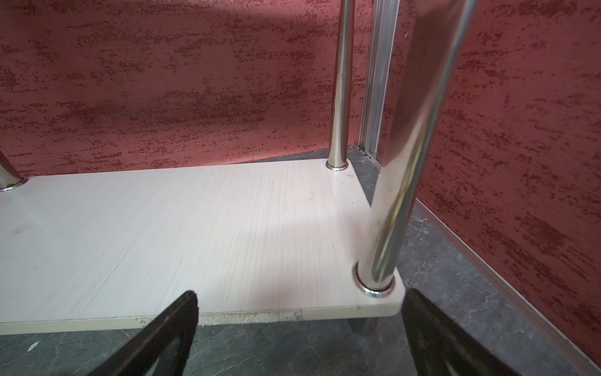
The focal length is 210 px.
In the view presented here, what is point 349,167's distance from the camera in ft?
0.935

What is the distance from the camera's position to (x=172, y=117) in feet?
1.333

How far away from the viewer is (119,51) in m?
0.339

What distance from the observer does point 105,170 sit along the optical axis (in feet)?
1.416

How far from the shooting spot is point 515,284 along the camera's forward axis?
257 millimetres

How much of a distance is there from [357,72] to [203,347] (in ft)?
1.597

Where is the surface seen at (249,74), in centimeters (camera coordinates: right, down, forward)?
(-8.9, -19.2, 39.9)

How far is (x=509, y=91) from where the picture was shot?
233 mm

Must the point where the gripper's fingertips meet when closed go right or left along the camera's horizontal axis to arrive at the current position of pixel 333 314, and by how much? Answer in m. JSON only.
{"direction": "right", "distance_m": 0.027}

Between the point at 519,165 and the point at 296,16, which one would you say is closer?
the point at 519,165

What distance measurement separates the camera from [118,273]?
6.92 inches

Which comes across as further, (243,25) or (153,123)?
(153,123)

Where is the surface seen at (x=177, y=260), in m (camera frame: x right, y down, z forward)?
(-0.103, 0.063, 0.183)

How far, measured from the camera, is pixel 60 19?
0.306 metres

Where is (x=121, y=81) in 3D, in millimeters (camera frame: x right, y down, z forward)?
(-299, -161, 359)

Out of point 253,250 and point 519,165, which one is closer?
point 253,250

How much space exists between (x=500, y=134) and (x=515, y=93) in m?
0.042

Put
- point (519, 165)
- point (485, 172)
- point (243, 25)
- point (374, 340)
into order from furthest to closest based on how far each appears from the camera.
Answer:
point (243, 25)
point (485, 172)
point (519, 165)
point (374, 340)

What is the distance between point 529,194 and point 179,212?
0.383 meters

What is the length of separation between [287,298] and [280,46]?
1.286 feet

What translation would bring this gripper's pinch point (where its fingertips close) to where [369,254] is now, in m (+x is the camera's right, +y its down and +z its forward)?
(0.049, -0.006, 0.046)

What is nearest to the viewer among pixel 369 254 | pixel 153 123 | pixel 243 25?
pixel 369 254

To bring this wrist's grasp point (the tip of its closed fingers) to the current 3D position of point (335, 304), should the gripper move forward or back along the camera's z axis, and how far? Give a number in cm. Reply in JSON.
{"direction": "forward", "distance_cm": 5.3}

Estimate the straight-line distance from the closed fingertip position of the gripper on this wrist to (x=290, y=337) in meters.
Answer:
0.125

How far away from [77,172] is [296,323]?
0.513 m

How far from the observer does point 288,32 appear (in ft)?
1.249

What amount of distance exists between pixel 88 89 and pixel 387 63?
0.540m
